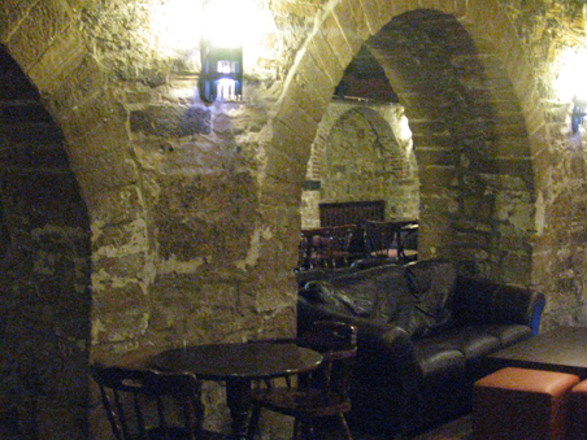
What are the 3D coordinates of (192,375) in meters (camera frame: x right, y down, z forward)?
(-0.35, 0.54, 3.05)

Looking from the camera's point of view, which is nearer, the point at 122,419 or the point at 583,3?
the point at 122,419

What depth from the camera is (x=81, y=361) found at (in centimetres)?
350

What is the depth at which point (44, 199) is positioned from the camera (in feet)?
11.6

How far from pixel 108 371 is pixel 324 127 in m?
9.33

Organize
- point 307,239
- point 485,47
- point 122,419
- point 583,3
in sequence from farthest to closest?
point 307,239
point 583,3
point 485,47
point 122,419

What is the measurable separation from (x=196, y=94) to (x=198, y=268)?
2.50 ft

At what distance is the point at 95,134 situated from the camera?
3.43 metres

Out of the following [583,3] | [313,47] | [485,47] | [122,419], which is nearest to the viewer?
[122,419]

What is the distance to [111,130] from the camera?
349cm

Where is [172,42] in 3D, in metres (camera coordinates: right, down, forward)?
(-0.51, -0.74, 3.70)

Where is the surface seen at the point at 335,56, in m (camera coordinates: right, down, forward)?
(0.21, -0.82, 4.45)

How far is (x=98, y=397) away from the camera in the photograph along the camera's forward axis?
3471 millimetres

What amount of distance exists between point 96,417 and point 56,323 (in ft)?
1.37

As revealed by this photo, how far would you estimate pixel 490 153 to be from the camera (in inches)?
257

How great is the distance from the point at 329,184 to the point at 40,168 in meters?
10.2

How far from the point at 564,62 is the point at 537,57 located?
0.55m

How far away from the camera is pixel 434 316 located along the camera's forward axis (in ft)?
19.2

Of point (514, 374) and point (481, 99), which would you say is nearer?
point (514, 374)

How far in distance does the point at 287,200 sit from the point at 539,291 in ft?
8.66

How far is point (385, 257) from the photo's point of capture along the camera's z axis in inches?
361

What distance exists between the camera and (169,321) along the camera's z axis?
150 inches

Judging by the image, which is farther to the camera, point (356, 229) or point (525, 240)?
point (356, 229)
